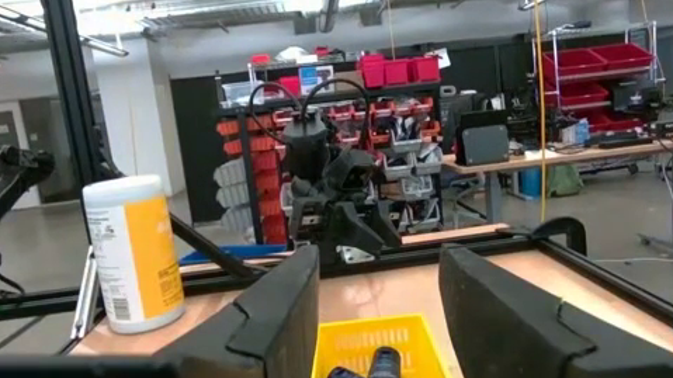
Operator: i need the depth for the cylinder near (x=132, y=253)
I need it in metres. Roughly is fine.
Robot: approximately 0.6 metres
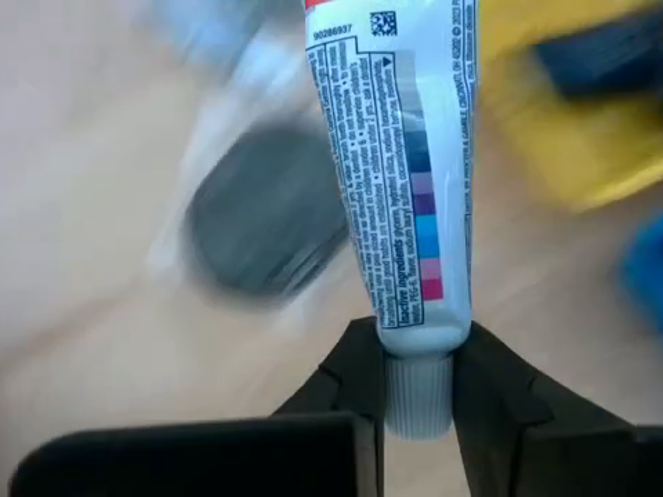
Operator: i need the depth for the point at (x=54, y=399)
I need it in metres. Roughly is fine.
Robot: approximately 0.2 metres
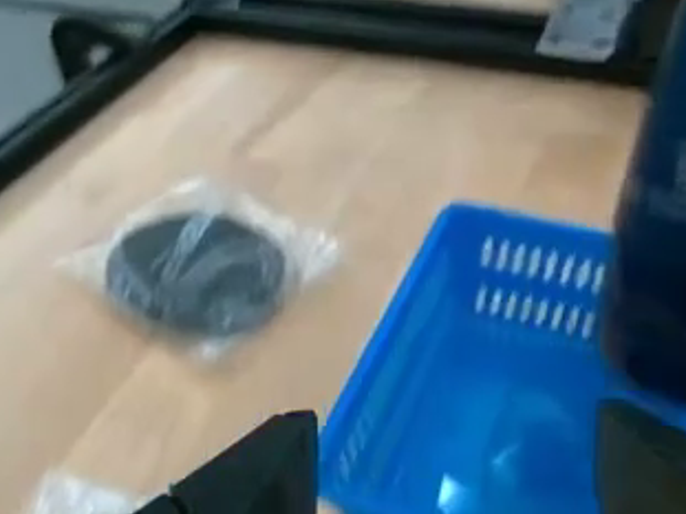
Operator: i need the depth for the point at (x=89, y=102)
I need it in metres. Roughly is fine.
Robot: approximately 0.5 metres
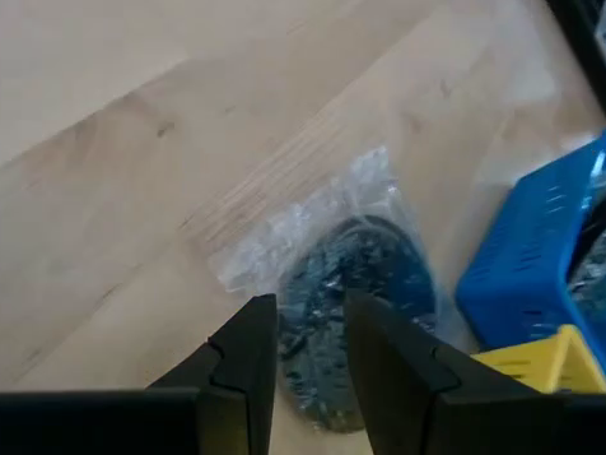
Operator: i need the depth for the point at (x=380, y=87)
I need it in metres. Roughly is fine.
Robot: approximately 0.2 metres
